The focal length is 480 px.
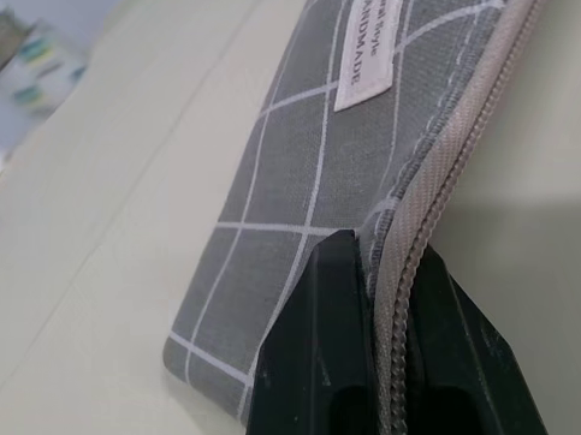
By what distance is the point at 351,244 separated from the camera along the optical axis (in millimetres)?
76

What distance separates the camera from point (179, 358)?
0.150 meters

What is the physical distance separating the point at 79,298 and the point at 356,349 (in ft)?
0.706

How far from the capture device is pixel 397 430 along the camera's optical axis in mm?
62

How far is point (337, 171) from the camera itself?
11.9cm

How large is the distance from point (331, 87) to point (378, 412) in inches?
3.74

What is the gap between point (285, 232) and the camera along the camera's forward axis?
5.12 inches

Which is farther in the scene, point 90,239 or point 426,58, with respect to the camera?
point 90,239

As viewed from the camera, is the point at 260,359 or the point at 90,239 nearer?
the point at 260,359

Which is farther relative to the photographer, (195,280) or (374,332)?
(195,280)

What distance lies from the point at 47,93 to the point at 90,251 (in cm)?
31.3

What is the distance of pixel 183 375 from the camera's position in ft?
0.480

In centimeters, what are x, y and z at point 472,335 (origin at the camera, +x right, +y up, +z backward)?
(2.4, -1.6, -6.2)

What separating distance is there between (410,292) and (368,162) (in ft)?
0.153

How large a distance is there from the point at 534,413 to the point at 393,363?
18mm

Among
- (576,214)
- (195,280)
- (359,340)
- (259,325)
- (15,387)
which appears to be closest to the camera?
(359,340)

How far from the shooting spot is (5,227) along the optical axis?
0.402m

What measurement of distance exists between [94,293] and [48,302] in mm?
48

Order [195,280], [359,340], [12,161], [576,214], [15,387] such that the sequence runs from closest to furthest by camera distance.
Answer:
[359,340], [576,214], [195,280], [15,387], [12,161]

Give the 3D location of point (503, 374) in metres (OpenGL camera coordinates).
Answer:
(0.027, -0.020, -0.059)

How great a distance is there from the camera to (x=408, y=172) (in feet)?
0.245

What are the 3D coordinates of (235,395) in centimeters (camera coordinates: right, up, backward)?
(-1.4, -4.6, -12.5)

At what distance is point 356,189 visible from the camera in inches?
4.34
